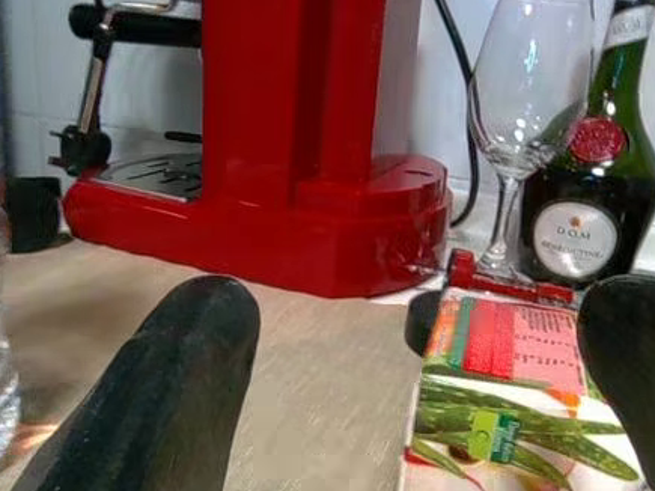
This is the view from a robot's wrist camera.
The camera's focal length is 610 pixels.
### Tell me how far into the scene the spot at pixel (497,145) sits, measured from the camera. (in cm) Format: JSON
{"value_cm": 40.3}

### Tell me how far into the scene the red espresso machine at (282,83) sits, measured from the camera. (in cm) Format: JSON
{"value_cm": 35.3}

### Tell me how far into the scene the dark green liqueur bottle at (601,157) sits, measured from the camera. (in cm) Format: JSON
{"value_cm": 39.2}

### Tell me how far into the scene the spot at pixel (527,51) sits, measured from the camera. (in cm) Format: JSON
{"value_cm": 37.5}

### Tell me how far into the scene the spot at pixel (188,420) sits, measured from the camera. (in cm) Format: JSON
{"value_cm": 7.0}

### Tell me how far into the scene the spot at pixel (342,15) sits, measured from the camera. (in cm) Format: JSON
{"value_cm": 36.4}

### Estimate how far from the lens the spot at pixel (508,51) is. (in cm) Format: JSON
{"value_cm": 37.8}

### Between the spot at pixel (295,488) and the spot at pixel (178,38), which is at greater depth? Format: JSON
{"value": "spot at pixel (178,38)"}

